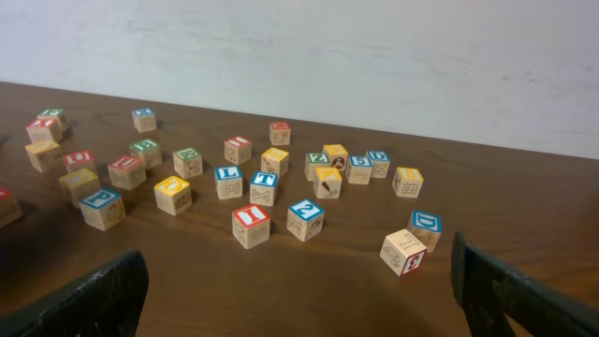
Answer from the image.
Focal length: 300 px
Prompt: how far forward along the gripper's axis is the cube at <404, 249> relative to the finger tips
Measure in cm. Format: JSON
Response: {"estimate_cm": 16.6}

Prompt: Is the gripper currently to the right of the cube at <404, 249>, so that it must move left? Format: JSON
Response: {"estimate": false}

